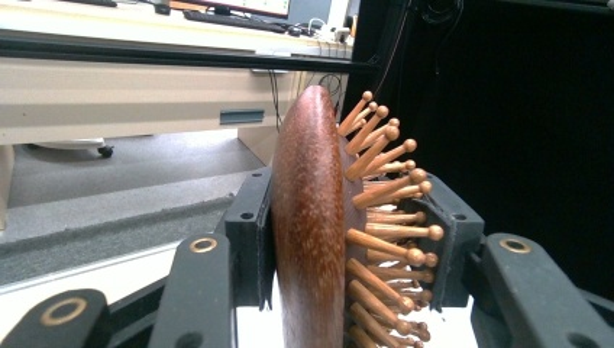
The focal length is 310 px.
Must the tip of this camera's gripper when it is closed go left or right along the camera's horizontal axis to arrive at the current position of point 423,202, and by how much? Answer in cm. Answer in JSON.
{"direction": "right", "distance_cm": 2.3}

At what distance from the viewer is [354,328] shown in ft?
0.281

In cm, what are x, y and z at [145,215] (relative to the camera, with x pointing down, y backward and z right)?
(17.4, -129.3, -66.6)

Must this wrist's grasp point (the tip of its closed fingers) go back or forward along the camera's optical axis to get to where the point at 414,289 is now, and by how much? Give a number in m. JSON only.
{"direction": "back", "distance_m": 0.026}

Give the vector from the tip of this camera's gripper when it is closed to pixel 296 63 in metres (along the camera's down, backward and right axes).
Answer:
(-0.386, -0.966, -0.046)

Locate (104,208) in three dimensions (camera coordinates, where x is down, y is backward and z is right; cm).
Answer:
(14.3, -128.6, -83.2)

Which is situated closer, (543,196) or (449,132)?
(543,196)

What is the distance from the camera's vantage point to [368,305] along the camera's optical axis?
81mm

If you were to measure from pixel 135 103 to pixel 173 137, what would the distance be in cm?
79.1

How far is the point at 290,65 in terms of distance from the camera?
1071 millimetres

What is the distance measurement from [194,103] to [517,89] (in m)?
1.204

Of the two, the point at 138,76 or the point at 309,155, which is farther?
the point at 138,76

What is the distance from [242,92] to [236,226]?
135.7cm

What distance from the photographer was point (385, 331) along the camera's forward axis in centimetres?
8.1

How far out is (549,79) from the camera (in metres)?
0.989

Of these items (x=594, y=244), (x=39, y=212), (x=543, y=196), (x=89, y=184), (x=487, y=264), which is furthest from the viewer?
(x=89, y=184)

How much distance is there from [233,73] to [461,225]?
1.329m

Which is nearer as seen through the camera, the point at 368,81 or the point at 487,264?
the point at 487,264

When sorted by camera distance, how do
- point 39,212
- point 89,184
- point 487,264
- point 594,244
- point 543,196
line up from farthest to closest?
point 89,184
point 39,212
point 543,196
point 594,244
point 487,264

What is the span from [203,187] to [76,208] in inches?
20.23

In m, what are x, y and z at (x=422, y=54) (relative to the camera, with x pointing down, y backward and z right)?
(-0.496, -1.301, 0.483)

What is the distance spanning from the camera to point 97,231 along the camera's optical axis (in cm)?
117.3

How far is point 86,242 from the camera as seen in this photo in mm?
1116

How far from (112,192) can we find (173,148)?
49.5 cm

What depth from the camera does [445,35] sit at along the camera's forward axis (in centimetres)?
125.6

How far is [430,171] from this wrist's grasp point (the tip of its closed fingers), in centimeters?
143.2

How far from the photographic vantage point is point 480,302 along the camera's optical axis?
7.5cm
